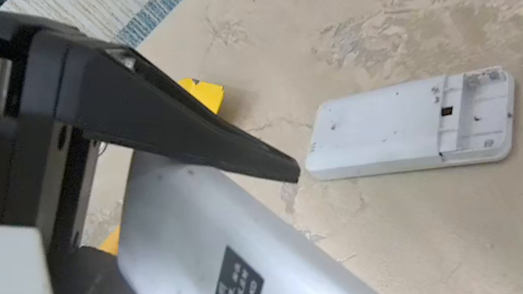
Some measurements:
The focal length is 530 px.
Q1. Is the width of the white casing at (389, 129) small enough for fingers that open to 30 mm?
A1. No.

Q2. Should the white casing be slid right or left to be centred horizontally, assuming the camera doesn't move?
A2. Left.

